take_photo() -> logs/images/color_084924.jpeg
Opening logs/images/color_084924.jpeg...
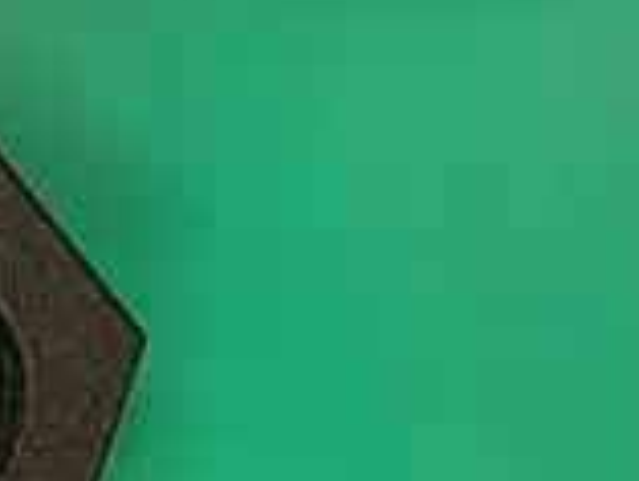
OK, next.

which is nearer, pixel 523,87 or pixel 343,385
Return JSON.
{"result": "pixel 343,385"}

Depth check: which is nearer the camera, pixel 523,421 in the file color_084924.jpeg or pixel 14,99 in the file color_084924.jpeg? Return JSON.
{"result": "pixel 14,99 in the file color_084924.jpeg"}

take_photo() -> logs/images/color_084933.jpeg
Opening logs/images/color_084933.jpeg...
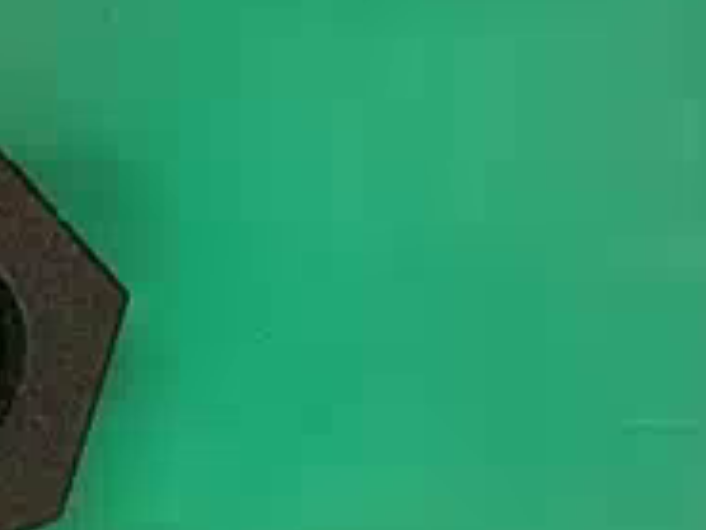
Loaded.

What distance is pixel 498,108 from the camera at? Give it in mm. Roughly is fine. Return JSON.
{"result_mm": 328}

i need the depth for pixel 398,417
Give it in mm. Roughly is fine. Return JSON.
{"result_mm": 300}

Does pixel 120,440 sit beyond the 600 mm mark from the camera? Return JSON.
{"result": false}

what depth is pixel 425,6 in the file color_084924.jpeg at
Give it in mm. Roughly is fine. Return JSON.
{"result_mm": 294}

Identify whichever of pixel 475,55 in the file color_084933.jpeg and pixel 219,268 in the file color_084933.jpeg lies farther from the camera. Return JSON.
{"result": "pixel 475,55 in the file color_084933.jpeg"}

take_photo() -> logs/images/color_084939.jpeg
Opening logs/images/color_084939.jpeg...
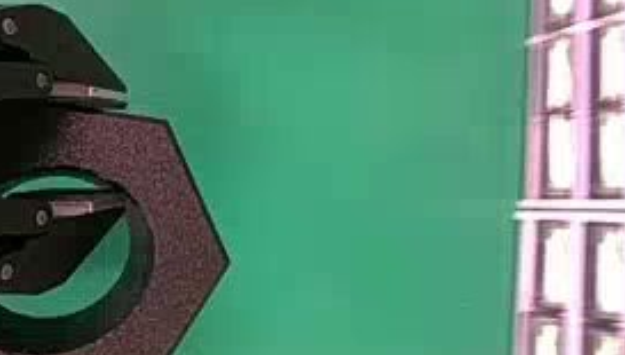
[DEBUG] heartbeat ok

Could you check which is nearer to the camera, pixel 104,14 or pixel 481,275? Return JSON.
{"result": "pixel 104,14"}

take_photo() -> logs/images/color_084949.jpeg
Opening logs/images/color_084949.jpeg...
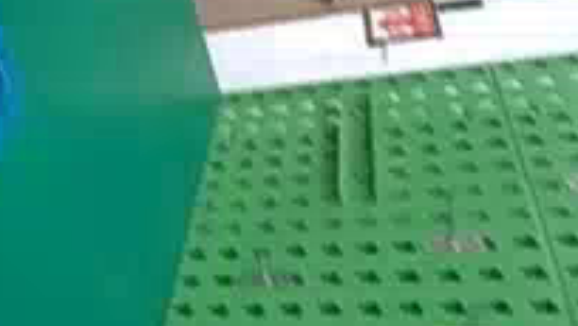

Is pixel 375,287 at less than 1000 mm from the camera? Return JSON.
{"result": true}

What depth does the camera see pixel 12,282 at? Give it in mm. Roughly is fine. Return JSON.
{"result_mm": 490}

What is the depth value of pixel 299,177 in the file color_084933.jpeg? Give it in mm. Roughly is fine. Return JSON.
{"result_mm": 281}

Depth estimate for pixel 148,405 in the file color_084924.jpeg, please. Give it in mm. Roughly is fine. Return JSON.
{"result_mm": 242}

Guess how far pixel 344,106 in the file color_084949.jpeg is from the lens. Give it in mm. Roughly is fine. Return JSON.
{"result_mm": 1120}

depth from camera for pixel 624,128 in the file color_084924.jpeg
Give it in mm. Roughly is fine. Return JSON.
{"result_mm": 334}

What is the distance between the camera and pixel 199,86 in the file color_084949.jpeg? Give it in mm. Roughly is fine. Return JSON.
{"result_mm": 1079}

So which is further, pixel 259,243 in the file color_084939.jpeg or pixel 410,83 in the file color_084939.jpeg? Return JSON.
{"result": "pixel 410,83 in the file color_084939.jpeg"}

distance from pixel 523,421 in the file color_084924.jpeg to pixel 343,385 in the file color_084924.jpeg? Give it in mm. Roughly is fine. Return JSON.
{"result_mm": 71}

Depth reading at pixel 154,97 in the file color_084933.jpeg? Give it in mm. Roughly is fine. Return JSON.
{"result_mm": 256}

